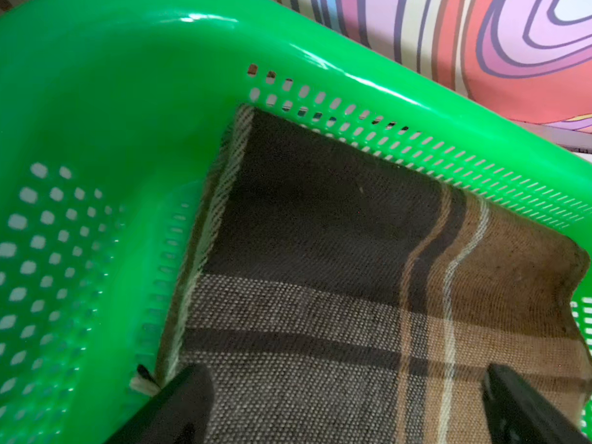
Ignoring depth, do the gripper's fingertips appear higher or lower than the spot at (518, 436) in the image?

Higher

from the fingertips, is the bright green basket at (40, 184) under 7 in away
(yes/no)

Yes

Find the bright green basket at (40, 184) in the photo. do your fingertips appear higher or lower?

Lower

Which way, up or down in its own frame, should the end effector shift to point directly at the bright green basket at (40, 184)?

Up

